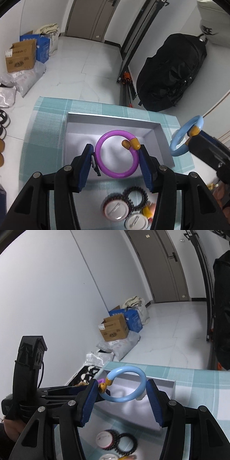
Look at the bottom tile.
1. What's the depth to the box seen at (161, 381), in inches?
7.4
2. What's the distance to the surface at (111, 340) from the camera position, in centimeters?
119.7
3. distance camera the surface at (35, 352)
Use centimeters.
11.2
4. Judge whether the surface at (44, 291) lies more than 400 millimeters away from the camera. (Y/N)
Y
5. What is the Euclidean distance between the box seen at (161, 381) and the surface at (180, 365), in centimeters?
68.2
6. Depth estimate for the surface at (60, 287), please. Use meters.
0.853
